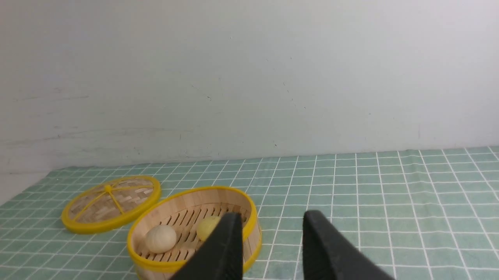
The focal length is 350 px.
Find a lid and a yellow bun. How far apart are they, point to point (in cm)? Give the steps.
Lid: at (110, 205), depth ≈ 79.9 cm
Yellow bun: at (208, 221), depth ≈ 64.5 cm
Offset in the image plane ≈ 24.2 cm
Depth offset = 79.9 − 64.5 = 15.4 cm
Distance = √(offset in the image plane² + depth offset²) = √(24.2² + 15.4²) = 28.7 cm
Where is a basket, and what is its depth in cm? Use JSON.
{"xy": [201, 202], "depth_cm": 72.8}
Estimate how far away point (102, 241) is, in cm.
72.1
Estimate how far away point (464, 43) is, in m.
0.73
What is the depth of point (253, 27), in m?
0.81
